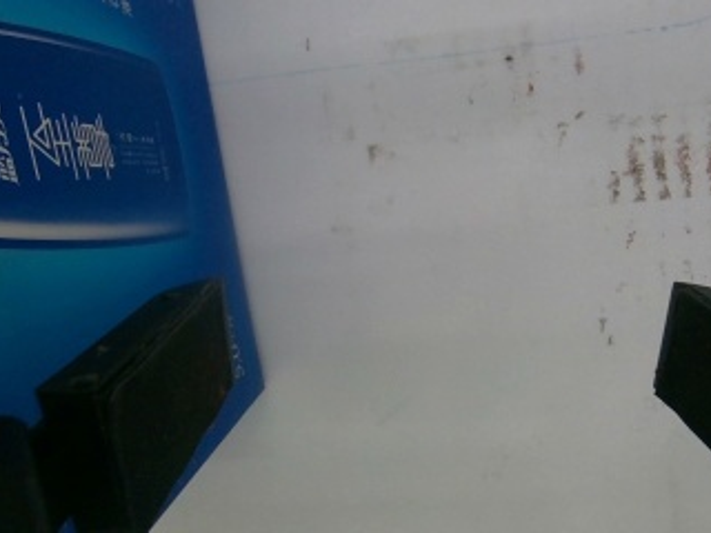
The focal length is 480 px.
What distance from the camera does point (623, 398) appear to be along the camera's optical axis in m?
0.242

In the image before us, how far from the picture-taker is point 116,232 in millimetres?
160

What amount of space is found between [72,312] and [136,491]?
0.088 meters

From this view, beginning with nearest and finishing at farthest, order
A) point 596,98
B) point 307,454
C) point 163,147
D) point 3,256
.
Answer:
point 3,256
point 163,147
point 596,98
point 307,454

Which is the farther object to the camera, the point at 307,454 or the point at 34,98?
the point at 307,454

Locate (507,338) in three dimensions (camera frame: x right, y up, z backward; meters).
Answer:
(0.079, -0.037, -0.245)

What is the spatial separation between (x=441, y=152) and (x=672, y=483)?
217 millimetres

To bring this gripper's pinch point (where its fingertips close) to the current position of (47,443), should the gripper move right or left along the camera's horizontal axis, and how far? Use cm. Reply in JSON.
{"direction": "left", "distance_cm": 5.6}

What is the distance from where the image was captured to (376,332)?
255mm

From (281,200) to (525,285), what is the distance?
131 mm

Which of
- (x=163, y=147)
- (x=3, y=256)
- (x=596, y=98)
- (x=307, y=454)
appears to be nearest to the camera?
(x=3, y=256)

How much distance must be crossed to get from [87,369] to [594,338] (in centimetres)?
23.4

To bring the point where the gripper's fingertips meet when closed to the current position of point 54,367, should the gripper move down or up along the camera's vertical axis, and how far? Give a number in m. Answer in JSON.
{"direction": "down", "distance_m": 0.018}

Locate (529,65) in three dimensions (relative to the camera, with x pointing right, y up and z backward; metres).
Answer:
(0.081, 0.093, -0.217)

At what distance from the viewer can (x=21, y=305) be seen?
0.399 ft

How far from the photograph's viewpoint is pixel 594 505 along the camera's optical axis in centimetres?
25.6

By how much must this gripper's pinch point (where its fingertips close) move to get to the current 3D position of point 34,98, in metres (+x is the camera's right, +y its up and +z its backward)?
(-0.102, 0.051, -0.019)

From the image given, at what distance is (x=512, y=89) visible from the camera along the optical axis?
0.221m

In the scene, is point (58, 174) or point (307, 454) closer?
point (58, 174)

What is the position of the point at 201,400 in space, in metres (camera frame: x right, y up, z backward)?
(-0.026, -0.023, -0.085)

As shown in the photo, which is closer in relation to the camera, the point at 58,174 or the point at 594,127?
the point at 58,174

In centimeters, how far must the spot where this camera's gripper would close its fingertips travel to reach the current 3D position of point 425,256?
13.2

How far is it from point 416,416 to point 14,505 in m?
0.226

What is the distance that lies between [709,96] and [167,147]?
0.782 feet

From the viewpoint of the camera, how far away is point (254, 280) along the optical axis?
0.851 ft

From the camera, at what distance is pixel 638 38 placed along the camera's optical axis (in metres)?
0.208

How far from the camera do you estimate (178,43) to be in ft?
0.704
